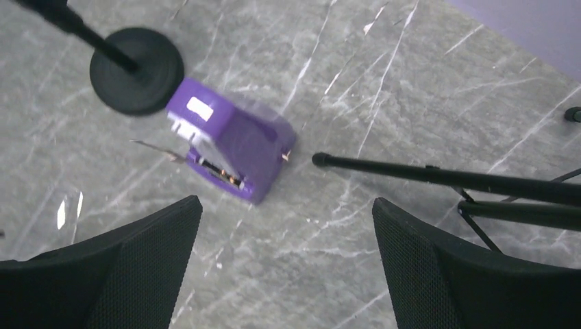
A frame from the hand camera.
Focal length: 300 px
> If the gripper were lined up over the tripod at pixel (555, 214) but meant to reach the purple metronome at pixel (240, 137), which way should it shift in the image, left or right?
left
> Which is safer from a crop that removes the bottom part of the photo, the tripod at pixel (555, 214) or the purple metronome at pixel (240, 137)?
the purple metronome
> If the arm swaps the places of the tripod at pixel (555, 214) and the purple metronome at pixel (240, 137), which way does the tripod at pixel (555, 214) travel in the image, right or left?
left
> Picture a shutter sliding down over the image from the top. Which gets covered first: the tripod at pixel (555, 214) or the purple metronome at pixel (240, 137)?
the purple metronome
